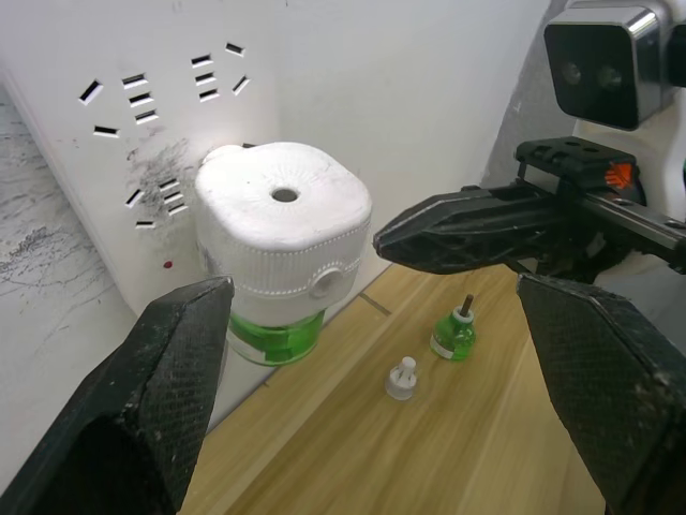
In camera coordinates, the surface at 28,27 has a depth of 0.10 m.
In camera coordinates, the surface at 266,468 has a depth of 0.32 m.
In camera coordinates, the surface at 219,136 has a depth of 0.16 m.
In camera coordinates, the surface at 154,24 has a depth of 0.13 m.
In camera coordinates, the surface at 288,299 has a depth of 0.14 m.
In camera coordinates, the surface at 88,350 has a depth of 0.20 m.
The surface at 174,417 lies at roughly 0.07 m from the camera.
